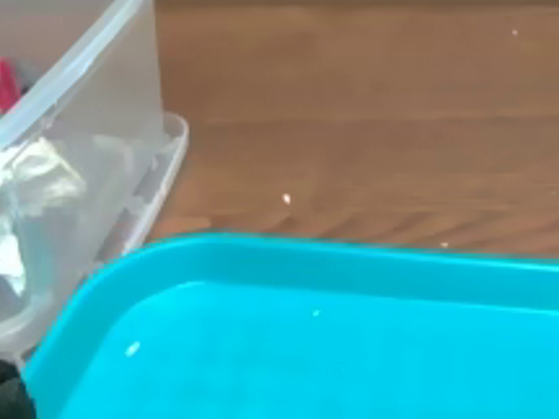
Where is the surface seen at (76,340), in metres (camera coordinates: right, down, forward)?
(-0.072, 0.046, 0.332)

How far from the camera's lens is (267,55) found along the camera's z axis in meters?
0.54

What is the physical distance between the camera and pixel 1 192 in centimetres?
33.3

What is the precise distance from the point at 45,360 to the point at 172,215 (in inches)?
4.41

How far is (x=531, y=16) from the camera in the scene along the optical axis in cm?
56.3

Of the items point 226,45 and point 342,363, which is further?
point 226,45

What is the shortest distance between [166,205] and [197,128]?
71 millimetres

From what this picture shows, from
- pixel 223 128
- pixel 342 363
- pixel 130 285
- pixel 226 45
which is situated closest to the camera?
pixel 342 363

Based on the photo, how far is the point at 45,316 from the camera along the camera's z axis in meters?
0.35

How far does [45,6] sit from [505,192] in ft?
0.80

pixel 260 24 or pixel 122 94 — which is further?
pixel 260 24

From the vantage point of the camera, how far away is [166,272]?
362mm

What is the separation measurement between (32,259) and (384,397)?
0.15 metres

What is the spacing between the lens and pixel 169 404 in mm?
319

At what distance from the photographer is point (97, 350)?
1.110 feet

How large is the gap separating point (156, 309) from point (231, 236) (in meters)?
0.04

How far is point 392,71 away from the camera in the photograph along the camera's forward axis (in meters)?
0.51

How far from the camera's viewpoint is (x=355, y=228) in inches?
15.46

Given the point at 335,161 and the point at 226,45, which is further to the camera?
the point at 226,45

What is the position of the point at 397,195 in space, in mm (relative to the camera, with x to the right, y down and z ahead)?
(58, -7, 410)

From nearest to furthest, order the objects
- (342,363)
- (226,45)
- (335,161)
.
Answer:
(342,363) < (335,161) < (226,45)

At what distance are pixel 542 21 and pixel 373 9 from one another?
0.395 feet

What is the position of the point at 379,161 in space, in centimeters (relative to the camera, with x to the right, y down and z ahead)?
(5.2, -2.5, 43.5)
